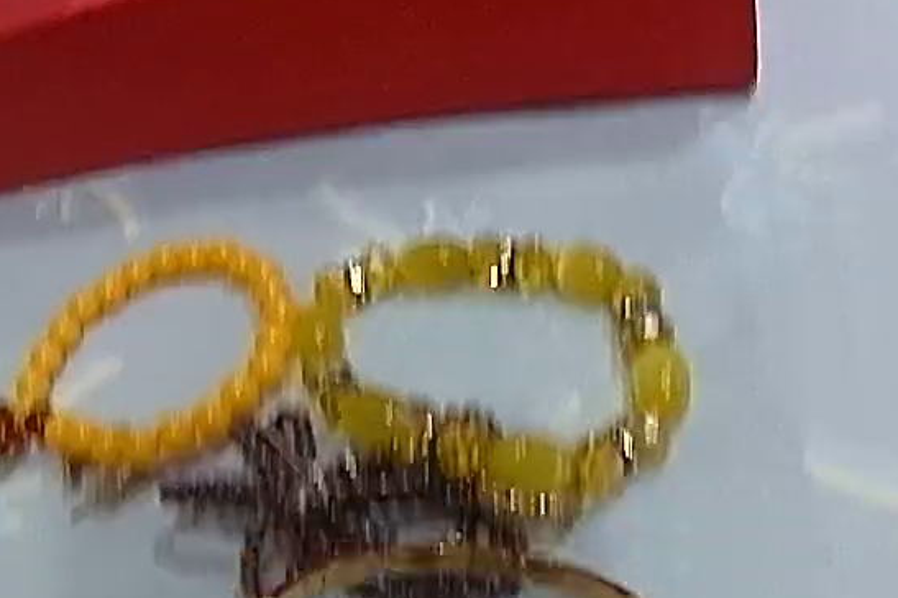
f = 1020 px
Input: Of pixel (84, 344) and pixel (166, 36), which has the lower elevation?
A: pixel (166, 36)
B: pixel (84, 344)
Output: B
